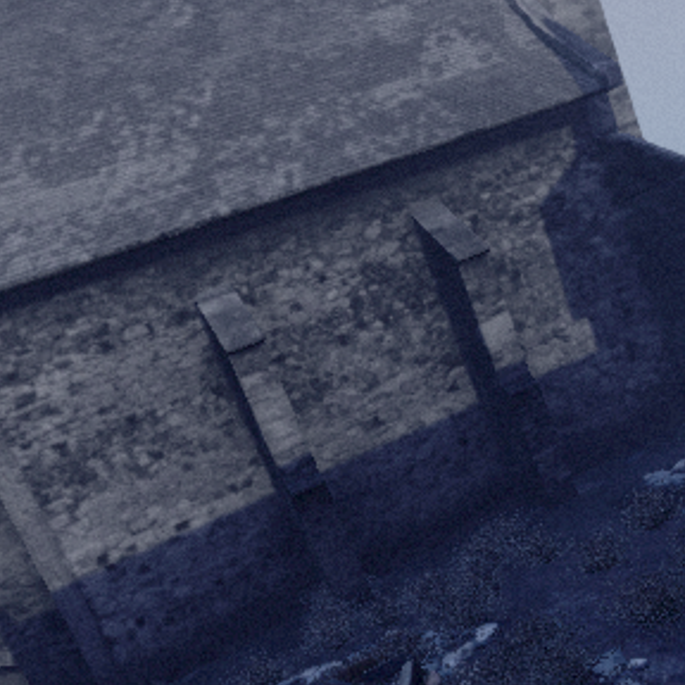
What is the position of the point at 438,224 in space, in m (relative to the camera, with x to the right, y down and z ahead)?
(1.83, -2.03, 14.51)

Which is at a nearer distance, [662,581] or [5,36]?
[662,581]

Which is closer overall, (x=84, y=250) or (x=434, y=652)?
(x=434, y=652)

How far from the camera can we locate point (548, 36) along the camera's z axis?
1669 centimetres

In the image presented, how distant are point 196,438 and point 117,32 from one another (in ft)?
27.4

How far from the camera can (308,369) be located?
45.9 ft

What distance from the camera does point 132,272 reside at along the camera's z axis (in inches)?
531

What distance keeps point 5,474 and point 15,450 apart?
41 cm

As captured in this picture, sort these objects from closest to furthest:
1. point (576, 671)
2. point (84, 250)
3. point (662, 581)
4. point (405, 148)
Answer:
point (576, 671) → point (662, 581) → point (84, 250) → point (405, 148)

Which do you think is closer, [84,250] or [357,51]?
[84,250]

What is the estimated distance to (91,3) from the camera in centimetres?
1707

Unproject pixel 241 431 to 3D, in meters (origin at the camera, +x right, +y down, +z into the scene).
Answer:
(-1.73, 1.65, 13.54)

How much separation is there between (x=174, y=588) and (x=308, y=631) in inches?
108

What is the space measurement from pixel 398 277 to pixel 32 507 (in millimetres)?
7499

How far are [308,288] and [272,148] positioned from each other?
8.48ft

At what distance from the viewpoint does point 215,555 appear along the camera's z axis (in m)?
13.1

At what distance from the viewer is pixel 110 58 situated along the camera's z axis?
16174 millimetres

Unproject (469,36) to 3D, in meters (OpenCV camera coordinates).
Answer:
(2.71, -6.06, 16.94)

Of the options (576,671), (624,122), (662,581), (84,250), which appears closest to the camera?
(576,671)

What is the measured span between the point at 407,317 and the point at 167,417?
473 centimetres

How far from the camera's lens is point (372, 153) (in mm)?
14467

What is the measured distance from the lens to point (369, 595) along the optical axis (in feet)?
40.8

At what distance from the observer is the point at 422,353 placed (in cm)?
1454
